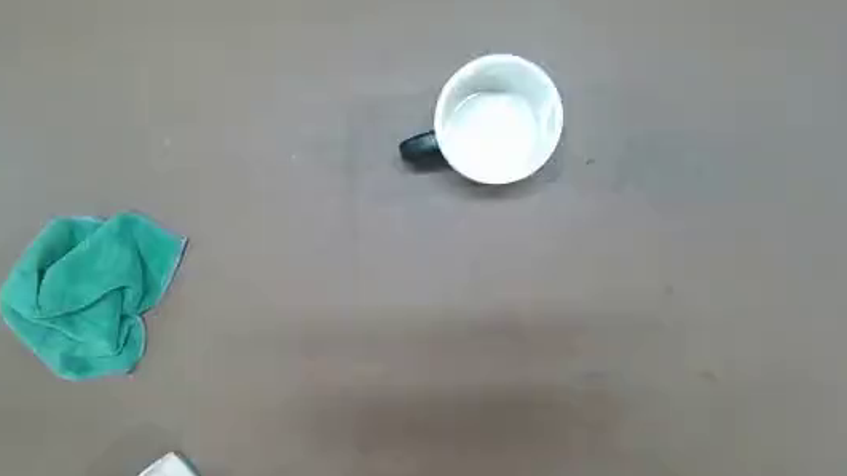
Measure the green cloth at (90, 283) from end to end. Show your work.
True span ≈ 16.0 cm
Edges: (49, 367), (125, 214)
Apparent span = √((125 − 49)² + (367 − 214)²) = 171 px
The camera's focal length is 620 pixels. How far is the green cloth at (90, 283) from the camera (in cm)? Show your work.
Distance = focal length × true span ÷ apparent span = 620 × 16.0 ÷ 171 = 58.0 cm
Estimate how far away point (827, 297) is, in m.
0.55
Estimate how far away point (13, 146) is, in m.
0.58
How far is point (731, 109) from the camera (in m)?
0.53
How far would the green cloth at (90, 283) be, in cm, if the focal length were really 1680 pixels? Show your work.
Distance = focal length × true span ÷ apparent span = 1680 × 16.0 ÷ 171 = 157.2 cm
